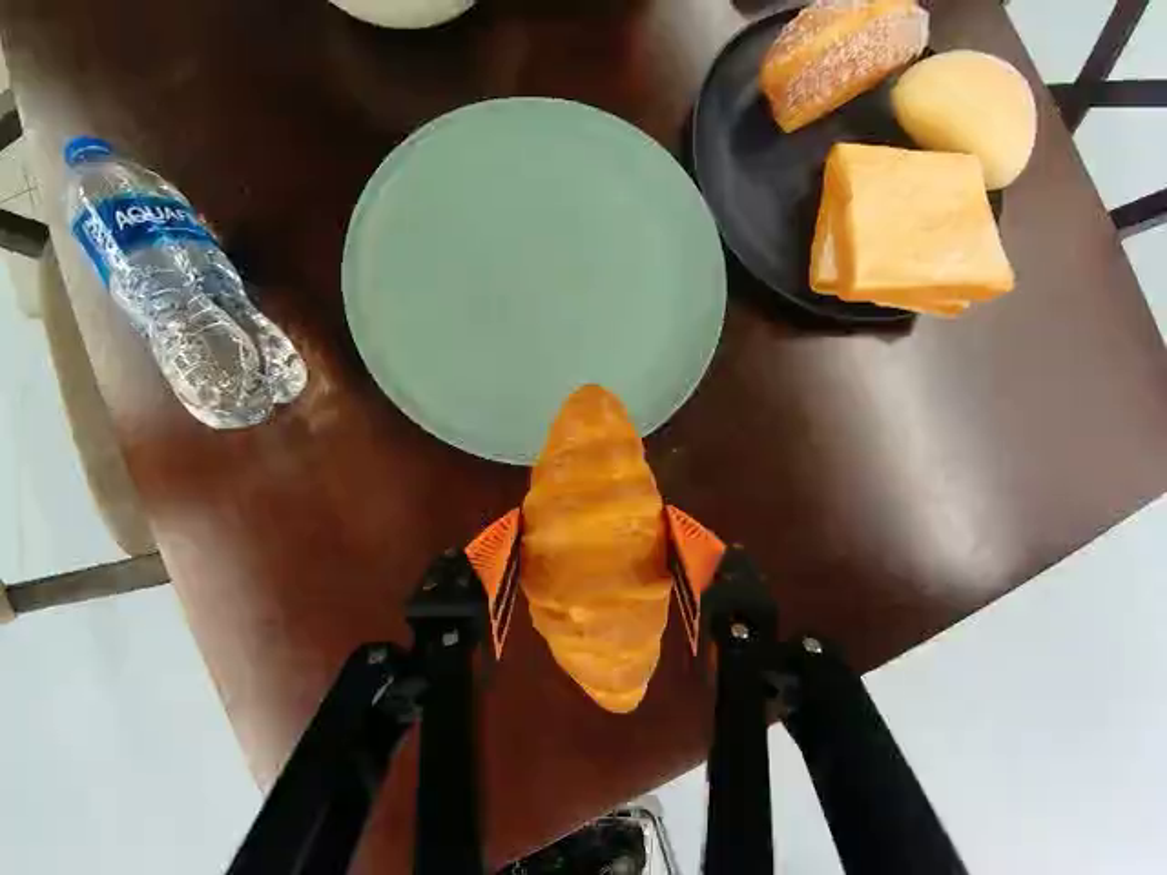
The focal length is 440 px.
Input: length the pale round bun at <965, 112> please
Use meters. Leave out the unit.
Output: 0.105
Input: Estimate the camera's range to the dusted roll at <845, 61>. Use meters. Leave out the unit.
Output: 0.284
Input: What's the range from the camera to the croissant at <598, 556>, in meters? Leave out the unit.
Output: 0.167
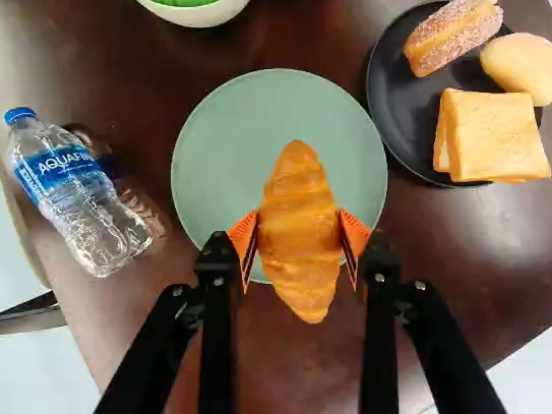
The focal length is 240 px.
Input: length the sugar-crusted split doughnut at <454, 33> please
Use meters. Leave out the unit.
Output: 0.122
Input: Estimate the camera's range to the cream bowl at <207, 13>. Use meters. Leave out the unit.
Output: 0.259
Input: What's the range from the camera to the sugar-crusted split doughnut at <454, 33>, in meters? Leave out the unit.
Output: 0.276
